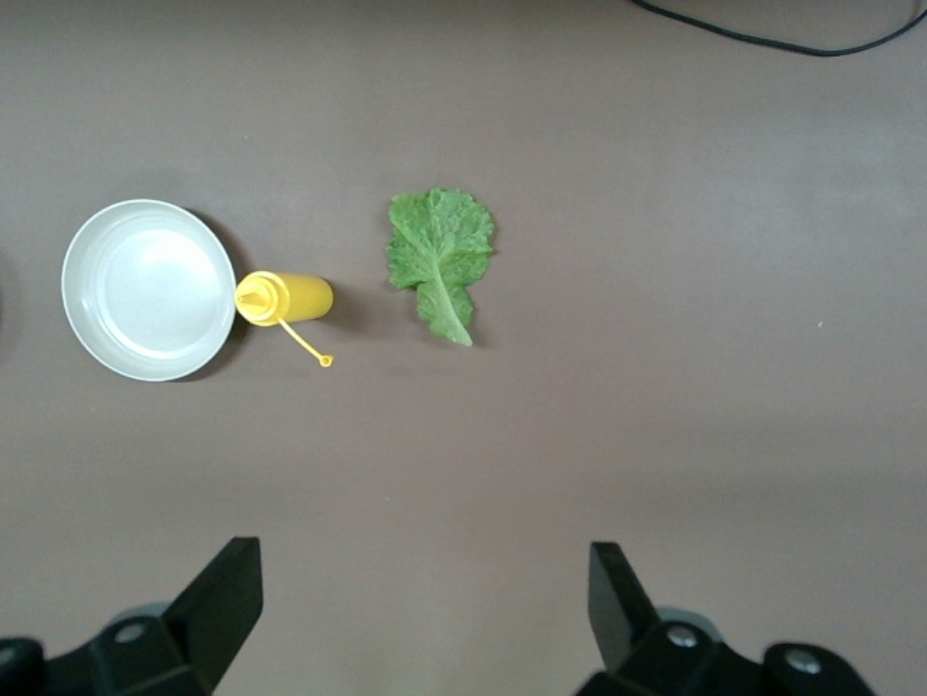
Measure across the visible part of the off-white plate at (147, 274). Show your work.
True span ≈ 19.8 cm
Edge pixels: (148, 200), (148, 380)
Span in the image = 380 - 200 = 180 px
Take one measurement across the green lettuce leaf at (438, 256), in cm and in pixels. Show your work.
True span ≈ 15.4 cm
Edge pixels: (433, 333), (443, 188)
Span in the image = √((443 - 433)² + (333 - 188)²) = 145 px
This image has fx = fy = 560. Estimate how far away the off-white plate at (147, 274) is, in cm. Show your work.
Depth = focal length · true span / span in the image = 560 · 19.8 / 180 = 61.6 cm
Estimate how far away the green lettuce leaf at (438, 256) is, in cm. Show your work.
Depth = focal length · true span / span in the image = 560 · 15.4 / 145 = 59.5 cm
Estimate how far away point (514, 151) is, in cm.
59.7
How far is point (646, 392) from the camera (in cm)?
61.6
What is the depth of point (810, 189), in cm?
58.2
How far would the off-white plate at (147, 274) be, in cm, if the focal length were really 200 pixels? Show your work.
Depth = focal length · true span / span in the image = 200 · 19.8 / 180 = 22.0 cm
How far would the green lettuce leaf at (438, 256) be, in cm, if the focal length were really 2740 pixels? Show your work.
Depth = focal length · true span / span in the image = 2740 · 15.4 / 145 = 291.0 cm
